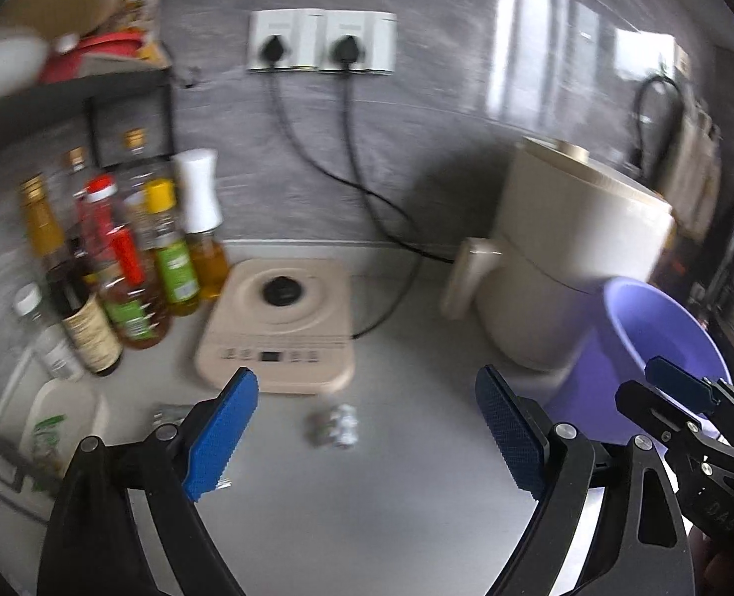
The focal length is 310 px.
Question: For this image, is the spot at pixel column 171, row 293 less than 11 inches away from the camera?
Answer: no

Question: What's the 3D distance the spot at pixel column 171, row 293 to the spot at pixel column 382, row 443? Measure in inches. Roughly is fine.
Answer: 13 inches

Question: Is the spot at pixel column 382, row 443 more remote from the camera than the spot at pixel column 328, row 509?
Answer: yes

